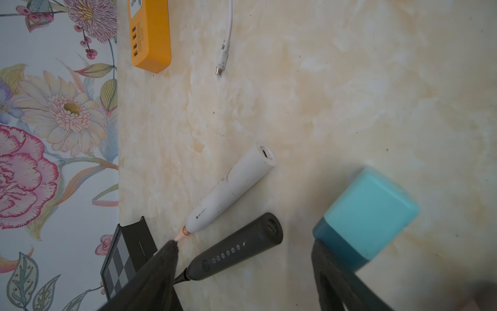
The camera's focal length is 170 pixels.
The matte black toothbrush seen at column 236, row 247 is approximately 2.4cm in width.
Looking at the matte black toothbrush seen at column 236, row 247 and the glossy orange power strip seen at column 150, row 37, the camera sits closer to the matte black toothbrush.
